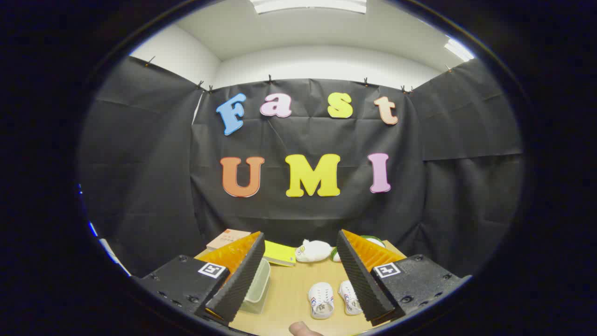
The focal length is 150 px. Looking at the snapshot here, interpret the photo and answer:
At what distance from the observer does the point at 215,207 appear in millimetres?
863

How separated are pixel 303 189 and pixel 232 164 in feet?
1.536

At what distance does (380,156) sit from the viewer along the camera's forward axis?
84.6 cm

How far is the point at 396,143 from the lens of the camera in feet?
2.759

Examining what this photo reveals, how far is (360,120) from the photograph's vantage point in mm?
874

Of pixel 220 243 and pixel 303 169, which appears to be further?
pixel 303 169

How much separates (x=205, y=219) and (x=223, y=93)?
42.38 inches

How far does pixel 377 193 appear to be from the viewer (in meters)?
0.839

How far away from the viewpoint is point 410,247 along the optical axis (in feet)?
2.566

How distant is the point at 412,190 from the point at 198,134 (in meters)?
1.574

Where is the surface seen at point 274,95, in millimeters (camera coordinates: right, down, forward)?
(-162, -557, 899)

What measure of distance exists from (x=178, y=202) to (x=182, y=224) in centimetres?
17.5

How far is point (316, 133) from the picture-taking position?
865mm

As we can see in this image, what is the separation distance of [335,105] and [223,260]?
3.347 ft

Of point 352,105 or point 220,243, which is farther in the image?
point 352,105

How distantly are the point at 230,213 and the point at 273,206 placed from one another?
0.300 meters

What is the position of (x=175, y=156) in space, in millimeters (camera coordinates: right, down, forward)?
(-847, -103, 772)

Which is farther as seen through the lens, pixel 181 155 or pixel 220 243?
pixel 181 155

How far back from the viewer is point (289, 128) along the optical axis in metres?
0.867

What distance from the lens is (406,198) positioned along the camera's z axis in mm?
823

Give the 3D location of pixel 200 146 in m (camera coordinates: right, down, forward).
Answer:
(-0.665, -0.171, 0.856)
